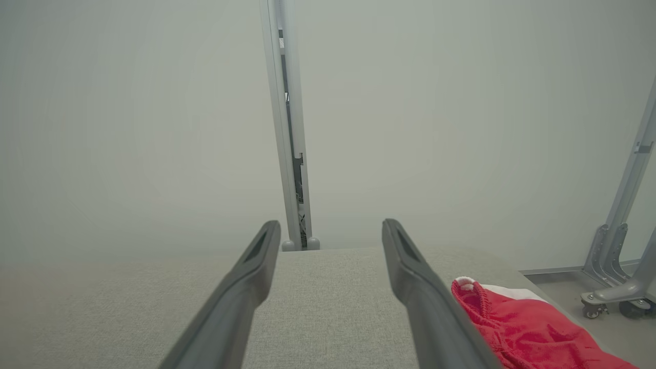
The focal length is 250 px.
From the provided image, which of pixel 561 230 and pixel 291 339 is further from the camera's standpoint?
pixel 561 230

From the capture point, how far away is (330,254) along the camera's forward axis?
45.6 centimetres

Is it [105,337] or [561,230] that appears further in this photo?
[561,230]

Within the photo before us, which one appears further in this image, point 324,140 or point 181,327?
point 324,140

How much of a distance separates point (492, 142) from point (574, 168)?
11.05 inches

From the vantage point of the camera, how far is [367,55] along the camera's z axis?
2.002ft

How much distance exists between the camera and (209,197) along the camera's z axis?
2.348 ft

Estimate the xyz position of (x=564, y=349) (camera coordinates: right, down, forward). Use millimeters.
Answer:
(207, 126, 210)

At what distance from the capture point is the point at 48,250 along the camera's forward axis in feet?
2.440

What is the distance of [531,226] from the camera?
0.782 meters

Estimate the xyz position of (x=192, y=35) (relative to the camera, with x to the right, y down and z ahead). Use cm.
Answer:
(-31.6, -39.7, 57.9)

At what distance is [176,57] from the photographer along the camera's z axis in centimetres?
59.3

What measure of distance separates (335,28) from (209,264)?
58.5 centimetres

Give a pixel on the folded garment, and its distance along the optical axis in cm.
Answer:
[517, 323], 24.7 cm

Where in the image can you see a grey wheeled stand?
(616, 291)

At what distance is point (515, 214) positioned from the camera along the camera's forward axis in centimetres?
76.8

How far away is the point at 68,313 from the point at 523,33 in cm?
103.9

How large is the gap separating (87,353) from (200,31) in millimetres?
651

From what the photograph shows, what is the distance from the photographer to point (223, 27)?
57.8cm
